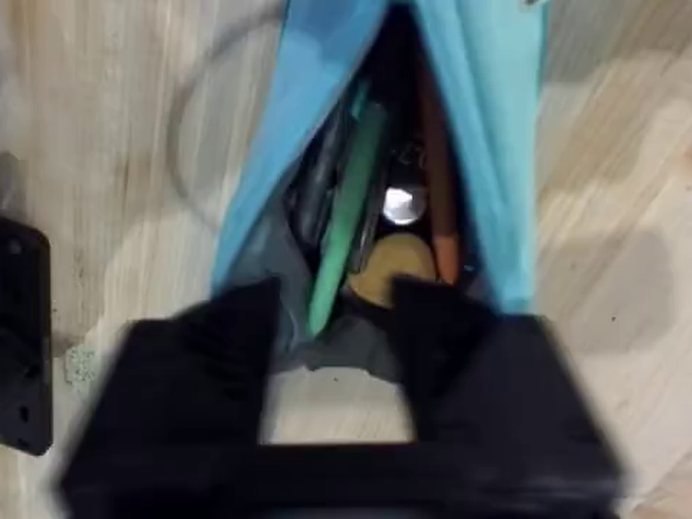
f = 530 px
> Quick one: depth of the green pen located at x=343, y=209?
The image puts the green pen located at x=343, y=209 at a depth of 21.6 cm.
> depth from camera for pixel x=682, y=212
The z-distance from the camera to pixel x=682, y=212 is 23.3 cm.
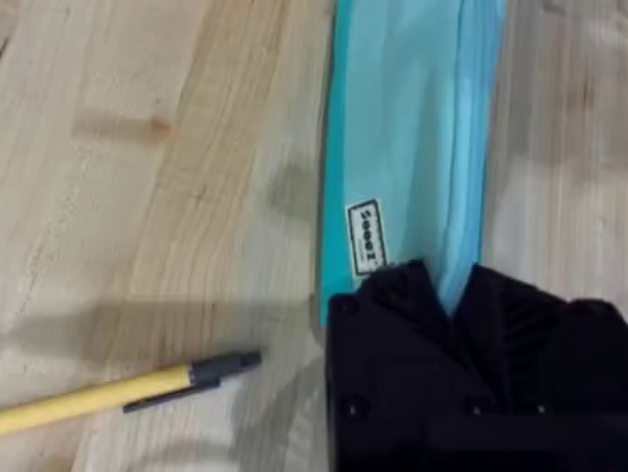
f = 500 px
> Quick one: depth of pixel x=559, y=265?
The image puts pixel x=559, y=265 at a depth of 29.2 cm.
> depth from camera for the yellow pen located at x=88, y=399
The z-distance from the camera to the yellow pen located at x=88, y=399 is 22.0 cm.
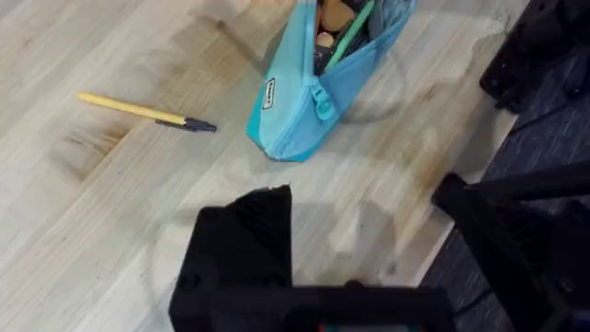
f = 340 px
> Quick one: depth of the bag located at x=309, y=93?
The image puts the bag located at x=309, y=93 at a depth of 29.6 cm.
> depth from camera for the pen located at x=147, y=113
The z-distance from the camera to the pen located at x=147, y=113 is 36.0 cm.
